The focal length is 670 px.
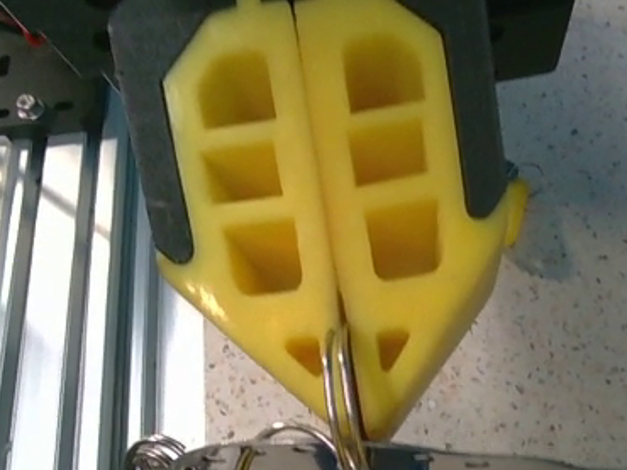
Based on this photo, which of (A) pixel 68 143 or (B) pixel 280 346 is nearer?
(B) pixel 280 346

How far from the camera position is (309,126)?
0.096m

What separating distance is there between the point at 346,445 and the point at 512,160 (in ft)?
0.872

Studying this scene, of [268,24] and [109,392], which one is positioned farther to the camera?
[109,392]

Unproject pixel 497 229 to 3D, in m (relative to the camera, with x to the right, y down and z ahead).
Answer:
(0.026, -0.001, 0.094)

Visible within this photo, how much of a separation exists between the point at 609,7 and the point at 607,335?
203mm

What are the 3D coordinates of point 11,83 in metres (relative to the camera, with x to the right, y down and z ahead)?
(-0.166, -0.082, 0.384)

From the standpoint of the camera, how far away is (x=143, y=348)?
0.306m

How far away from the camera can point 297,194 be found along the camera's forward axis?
9.5cm

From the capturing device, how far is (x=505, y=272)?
30.1 cm

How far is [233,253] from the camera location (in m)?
0.098

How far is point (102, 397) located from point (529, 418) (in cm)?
18.5

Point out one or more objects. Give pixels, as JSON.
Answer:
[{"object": "keyring", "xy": [341, 401]}]

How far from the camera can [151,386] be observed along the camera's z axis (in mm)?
296

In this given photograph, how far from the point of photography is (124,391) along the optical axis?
296 mm

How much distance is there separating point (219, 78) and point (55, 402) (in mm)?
239

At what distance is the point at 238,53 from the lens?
3.84 inches

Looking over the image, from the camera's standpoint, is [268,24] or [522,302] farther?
[522,302]
